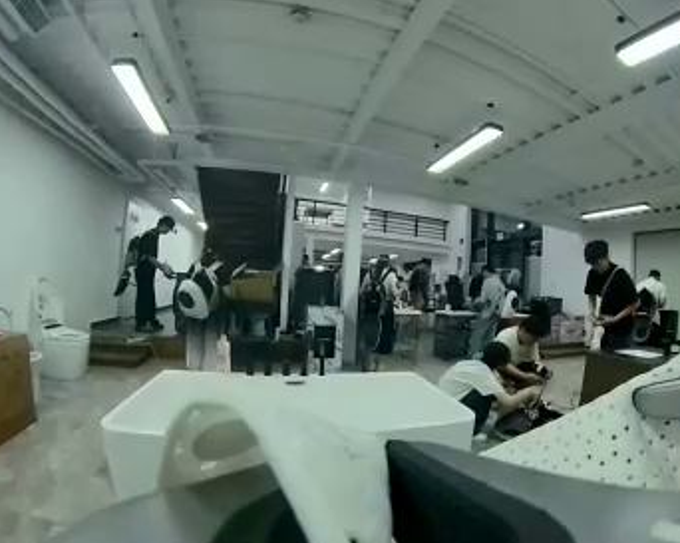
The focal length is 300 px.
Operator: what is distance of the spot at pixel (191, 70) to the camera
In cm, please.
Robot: 238.6 centimetres.
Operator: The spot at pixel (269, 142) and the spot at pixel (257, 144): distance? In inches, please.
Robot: 7.4 inches.
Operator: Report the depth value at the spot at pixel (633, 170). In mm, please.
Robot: 2835 millimetres.
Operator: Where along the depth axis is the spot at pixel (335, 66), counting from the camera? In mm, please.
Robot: 2326 millimetres.
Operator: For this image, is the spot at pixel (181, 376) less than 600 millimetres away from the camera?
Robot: No.
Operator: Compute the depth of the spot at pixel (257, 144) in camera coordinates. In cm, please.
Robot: 391.6 centimetres.
